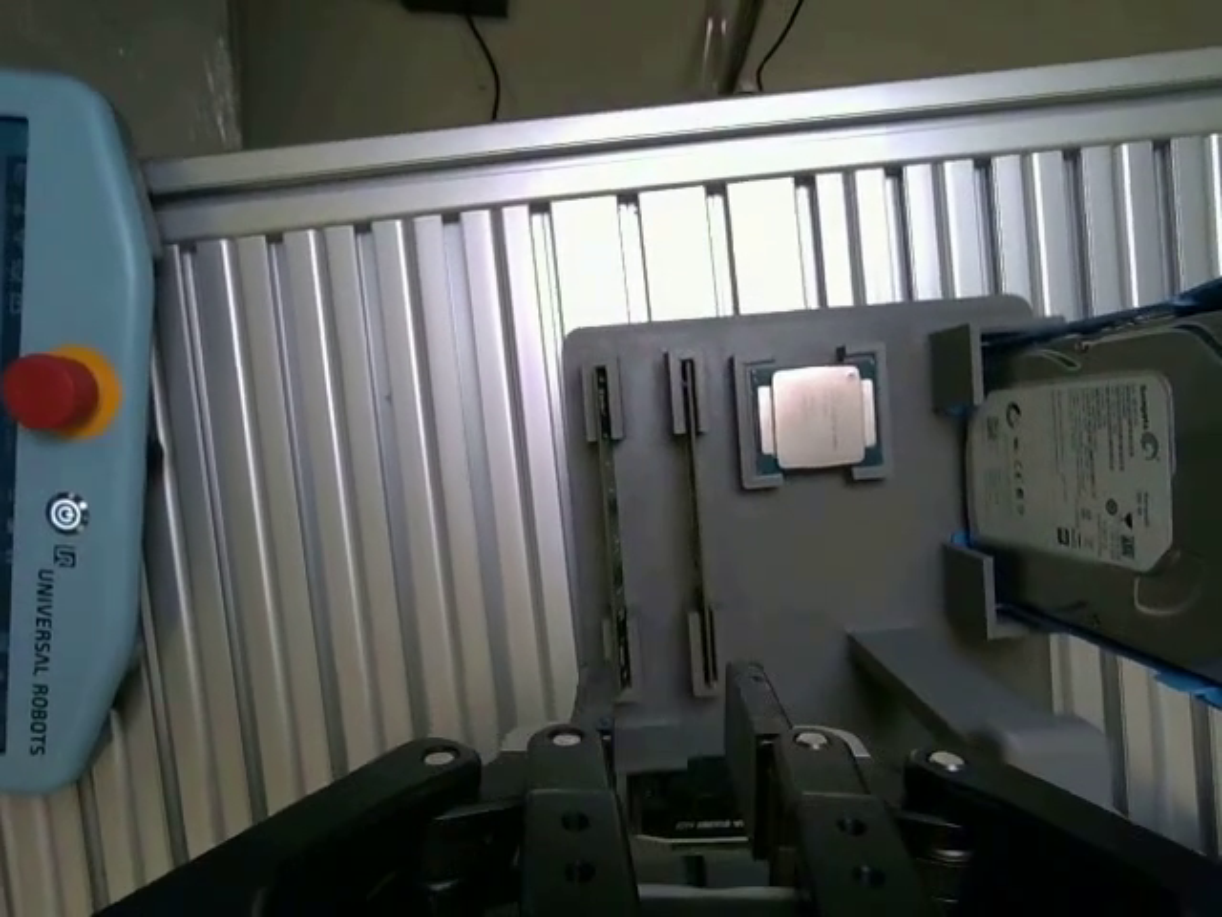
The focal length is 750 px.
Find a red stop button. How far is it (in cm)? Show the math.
Pixel: (48, 390)
Edges: (49, 354), (49, 430)
Size in pixels = 430 - 354 = 76 px
True size: about 2.9 cm
Distance from the camera = focal length * true size / size in pixels = 750 * 2.9 / 76 = 28.6 cm
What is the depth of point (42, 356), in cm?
28.0
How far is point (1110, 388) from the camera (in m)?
0.23
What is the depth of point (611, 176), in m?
0.33
